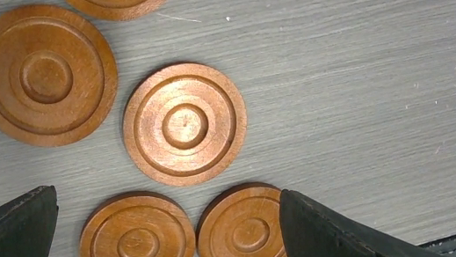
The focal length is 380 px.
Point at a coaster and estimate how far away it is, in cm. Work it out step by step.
Location: (45, 80)
Opposite edges: (44, 5), (44, 145)
Apparent size = 145 - 5 = 140 px
True size ≈ 10.7 cm
Depth = focal length · true size / apparent size = 380 · 10.7 / 140 = 29.0 cm
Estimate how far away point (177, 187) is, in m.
0.357
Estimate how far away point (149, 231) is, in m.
0.358
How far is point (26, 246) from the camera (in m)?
0.118
